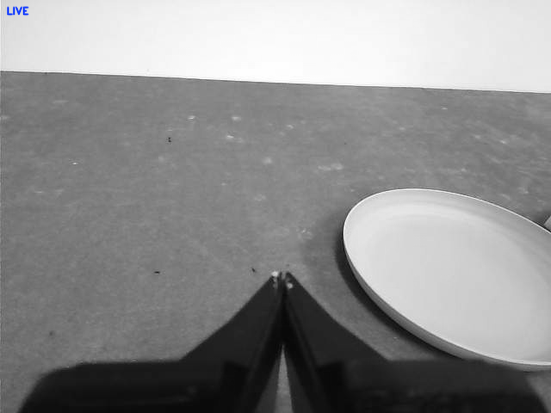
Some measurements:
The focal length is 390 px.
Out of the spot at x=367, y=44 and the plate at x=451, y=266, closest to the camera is the plate at x=451, y=266.
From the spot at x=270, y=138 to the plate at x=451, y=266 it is 294 mm.
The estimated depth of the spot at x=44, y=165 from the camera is 411 mm.
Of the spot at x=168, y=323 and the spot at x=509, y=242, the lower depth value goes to the spot at x=168, y=323.
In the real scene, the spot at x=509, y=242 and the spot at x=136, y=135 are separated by 435 mm, point to point.
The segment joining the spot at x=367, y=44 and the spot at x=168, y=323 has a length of 685 mm.
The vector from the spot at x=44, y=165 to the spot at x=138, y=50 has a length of 362 mm.
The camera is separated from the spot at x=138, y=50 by 688 mm.
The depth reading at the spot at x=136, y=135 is 497 mm.
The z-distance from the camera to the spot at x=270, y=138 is 536 mm.
